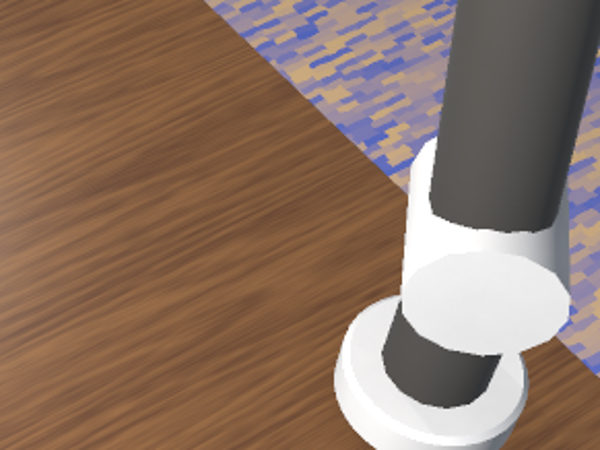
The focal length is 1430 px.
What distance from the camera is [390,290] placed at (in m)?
1.004

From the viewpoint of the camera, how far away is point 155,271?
3.218 ft

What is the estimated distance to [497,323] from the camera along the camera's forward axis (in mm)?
813

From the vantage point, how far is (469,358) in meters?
0.863

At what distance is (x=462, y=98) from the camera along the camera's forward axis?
731mm

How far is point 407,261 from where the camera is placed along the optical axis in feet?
2.653

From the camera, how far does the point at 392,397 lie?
90.1 centimetres
